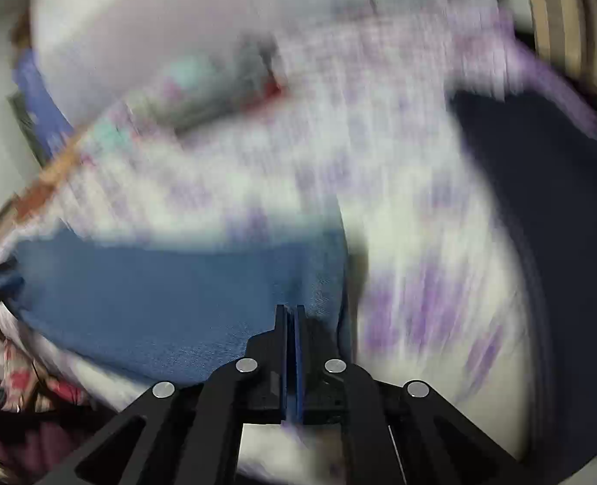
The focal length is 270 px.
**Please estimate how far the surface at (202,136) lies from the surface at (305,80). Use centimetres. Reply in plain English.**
It comes to 27.1 centimeters.

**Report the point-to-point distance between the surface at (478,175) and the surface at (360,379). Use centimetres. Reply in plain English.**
It comes to 21.5 centimeters.

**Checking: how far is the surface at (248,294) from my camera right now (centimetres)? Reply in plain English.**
About 16.6 centimeters from the camera.

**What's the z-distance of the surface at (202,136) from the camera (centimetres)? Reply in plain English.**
Depth: 45.7 centimeters.

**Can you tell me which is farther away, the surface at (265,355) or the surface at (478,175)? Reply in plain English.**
My answer is the surface at (478,175).

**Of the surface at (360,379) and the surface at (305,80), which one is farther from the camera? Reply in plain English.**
The farther one is the surface at (305,80).

